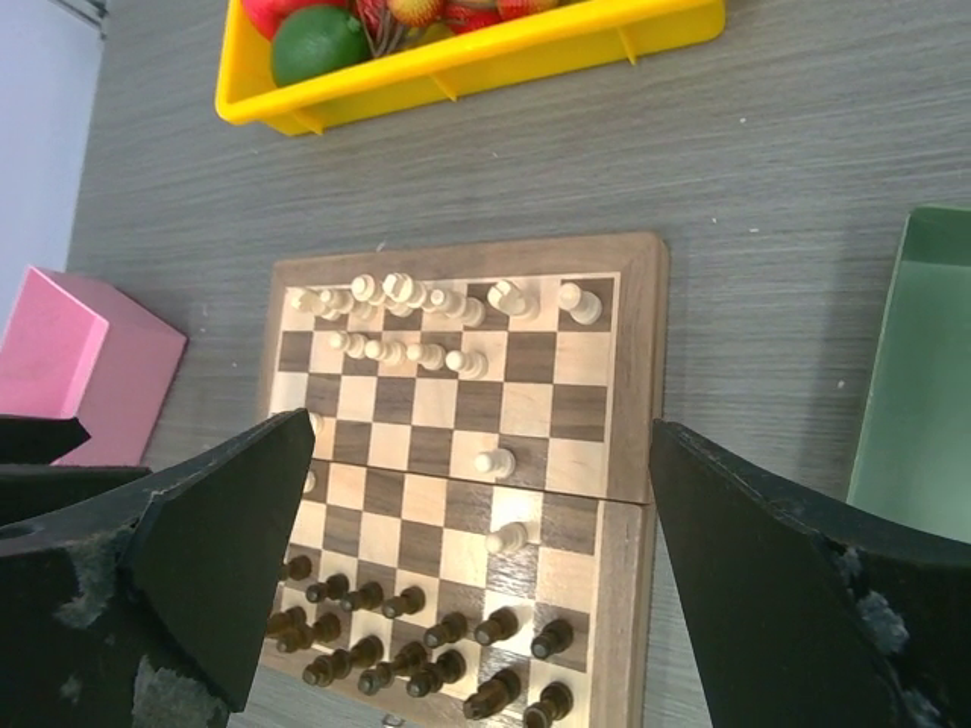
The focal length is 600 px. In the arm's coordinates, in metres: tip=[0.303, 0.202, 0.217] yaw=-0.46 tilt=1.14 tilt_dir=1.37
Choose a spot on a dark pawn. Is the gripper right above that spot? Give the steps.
Dark pawn: at (446, 671)
Spot straight below the gripper: (665, 461)
Error right in the image ≈ -0.113 m
Error up in the image ≈ -0.112 m
Image right, in the arm's axes = (cos(yaw), sin(yaw)) = (cos(-0.46), sin(-0.46)) = (0.896, -0.444)
Image up, in the arm's axes = (-sin(yaw), cos(yaw)) = (0.444, 0.896)
Move = error right × image right + error up × image up = -0.113 × (0.896, -0.444) + (-0.112) × (0.444, 0.896) = (-0.151, -0.050) m
Target = tip + move = (0.303, 0.202) + (-0.151, -0.050) = (0.152, 0.152) m
Distance to move = √((-0.151)² + (-0.050)²) = 0.159 m
Lined up (within 0.02 m)? 0.159 ≥ 0.02, so no
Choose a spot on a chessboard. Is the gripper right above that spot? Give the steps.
Chessboard: at (399, 514)
Spot straight below the gripper: (665, 461)
Error right in the image ≈ -0.154 m
Error up in the image ≈ -0.031 m
Image right, in the arm's axes = (cos(yaw), sin(yaw)) = (cos(-0.46), sin(-0.46)) = (0.896, -0.444)
Image up, in the arm's axes = (-sin(yaw), cos(yaw)) = (0.444, 0.896)
Move = error right × image right + error up × image up = -0.154 × (0.896, -0.444) + (-0.031) × (0.444, 0.896) = (-0.152, 0.041) m
Target = tip + move = (0.303, 0.202) + (-0.152, 0.041) = (0.151, 0.243) m
Distance to move = √((-0.152)² + 0.041²) = 0.157 m
Lined up (within 0.02 m)? 0.157 ≥ 0.02, so no
